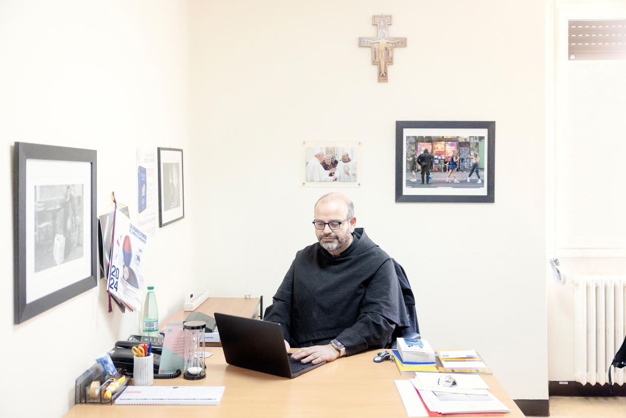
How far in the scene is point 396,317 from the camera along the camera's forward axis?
7.91 feet

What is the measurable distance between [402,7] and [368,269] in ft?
6.13

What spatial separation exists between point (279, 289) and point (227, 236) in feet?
3.25

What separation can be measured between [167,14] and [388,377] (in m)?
2.25

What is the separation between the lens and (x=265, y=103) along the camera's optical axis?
11.7 ft

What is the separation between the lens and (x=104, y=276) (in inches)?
80.1

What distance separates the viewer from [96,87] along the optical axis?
201cm

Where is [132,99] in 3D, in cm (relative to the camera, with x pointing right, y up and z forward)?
(-79, 48, 241)

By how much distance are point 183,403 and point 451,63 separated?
8.78 feet

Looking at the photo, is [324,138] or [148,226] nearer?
[148,226]

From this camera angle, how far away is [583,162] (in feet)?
12.2

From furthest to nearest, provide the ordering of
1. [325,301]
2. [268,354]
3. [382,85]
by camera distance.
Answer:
[382,85] > [325,301] > [268,354]

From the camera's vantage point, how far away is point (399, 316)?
249cm

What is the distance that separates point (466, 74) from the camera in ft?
11.5

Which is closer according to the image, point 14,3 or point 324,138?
point 14,3

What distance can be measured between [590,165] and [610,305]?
0.94m

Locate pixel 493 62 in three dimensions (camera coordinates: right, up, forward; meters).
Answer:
(1.15, 0.94, 3.50)

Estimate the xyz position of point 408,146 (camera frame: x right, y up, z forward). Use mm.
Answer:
(615, 405, 3529)

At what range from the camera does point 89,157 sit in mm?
1907

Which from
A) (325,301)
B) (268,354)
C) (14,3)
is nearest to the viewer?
(14,3)

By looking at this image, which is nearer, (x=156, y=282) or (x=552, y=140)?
(x=156, y=282)

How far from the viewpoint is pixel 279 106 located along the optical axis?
355 centimetres

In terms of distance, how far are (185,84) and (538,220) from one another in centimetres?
242
